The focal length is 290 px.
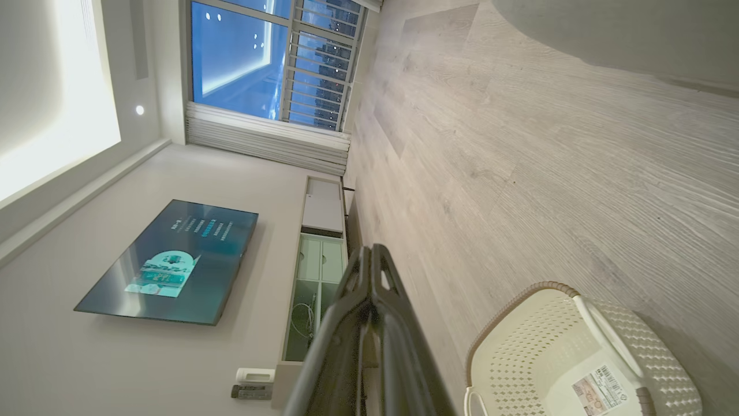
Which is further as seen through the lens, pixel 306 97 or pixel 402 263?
pixel 306 97

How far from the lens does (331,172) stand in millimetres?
3932

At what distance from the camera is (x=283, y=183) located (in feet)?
11.339

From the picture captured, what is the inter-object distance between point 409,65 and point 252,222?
1746 millimetres

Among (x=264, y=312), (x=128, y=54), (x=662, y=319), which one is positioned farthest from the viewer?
(x=128, y=54)

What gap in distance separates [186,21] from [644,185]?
4490mm

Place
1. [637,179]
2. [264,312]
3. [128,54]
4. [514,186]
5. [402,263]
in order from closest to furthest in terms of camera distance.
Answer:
[637,179]
[514,186]
[402,263]
[264,312]
[128,54]

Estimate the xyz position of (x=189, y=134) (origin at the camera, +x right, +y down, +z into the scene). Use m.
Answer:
(-2.330, -0.955, 3.710)

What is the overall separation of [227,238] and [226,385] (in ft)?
3.582

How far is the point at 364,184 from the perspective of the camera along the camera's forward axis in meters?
2.620

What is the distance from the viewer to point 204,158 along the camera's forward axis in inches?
139.08

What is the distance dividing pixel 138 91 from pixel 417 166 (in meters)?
3.572

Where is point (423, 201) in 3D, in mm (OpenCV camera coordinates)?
(246, -30, 1297)

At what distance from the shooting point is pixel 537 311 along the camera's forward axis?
47.7cm

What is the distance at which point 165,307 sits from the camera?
1.595 meters

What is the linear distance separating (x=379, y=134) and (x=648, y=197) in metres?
2.051

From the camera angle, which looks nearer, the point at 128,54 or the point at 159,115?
the point at 128,54

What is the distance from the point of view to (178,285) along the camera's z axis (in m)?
1.737

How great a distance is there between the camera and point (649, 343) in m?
0.361

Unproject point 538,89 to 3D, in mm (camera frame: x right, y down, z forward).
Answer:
(422, -295, 709)

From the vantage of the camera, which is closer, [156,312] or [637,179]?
[637,179]

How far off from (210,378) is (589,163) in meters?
1.769

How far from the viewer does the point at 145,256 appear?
1.867 metres
